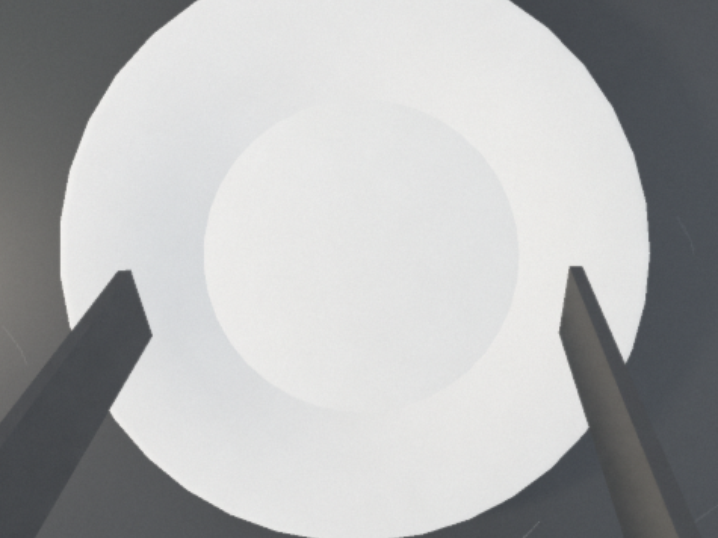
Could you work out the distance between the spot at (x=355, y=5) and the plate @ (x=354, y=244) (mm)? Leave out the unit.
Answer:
94
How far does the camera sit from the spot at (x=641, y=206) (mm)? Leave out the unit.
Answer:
226
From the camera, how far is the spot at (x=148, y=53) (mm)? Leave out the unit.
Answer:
224
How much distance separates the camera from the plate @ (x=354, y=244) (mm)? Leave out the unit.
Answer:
247
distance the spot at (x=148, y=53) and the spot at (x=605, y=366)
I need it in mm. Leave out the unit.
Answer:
198
